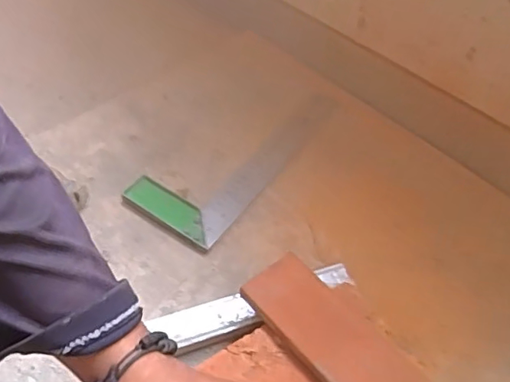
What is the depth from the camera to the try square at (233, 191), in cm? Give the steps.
Opposite edges: (323, 95), (185, 240)
Physical span parallel to the image plane ≈ 25.8 cm
Span in the image = √((323 − 185)² + (240 − 95)²) = 200 px
Focal length ≈ 530 px
Depth = focal length × physical span / span in the image = 530 × 25.8 / 200 = 68.4 cm
